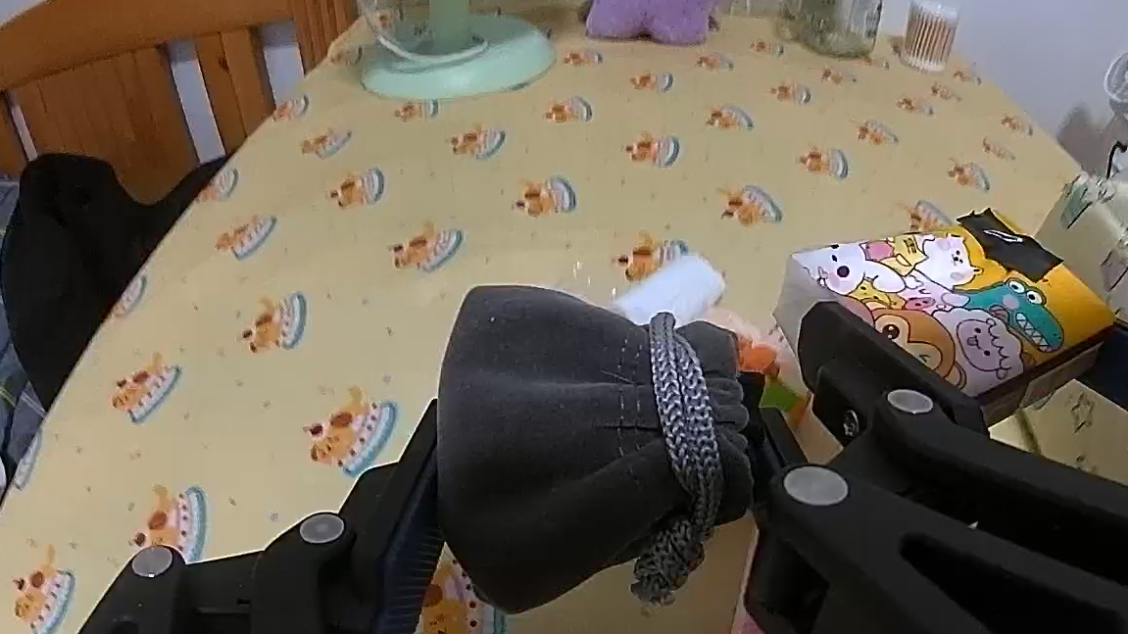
Question: In the real world, how wide is the limp grey pouch at (565, 436) (metres)? Digits only.
Answer: 0.050

